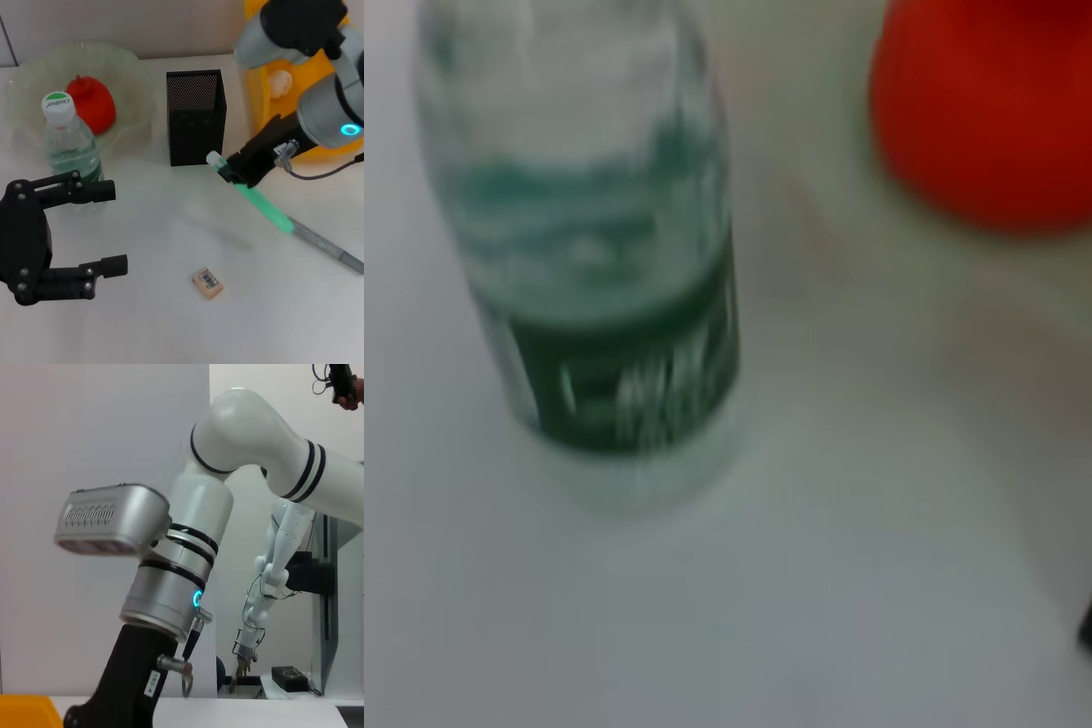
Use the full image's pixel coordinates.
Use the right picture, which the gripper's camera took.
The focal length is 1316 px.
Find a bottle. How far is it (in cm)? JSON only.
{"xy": [591, 273], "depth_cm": 25.9}
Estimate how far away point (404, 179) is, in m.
0.397
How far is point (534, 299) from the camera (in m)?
0.264
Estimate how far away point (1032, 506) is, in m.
0.335
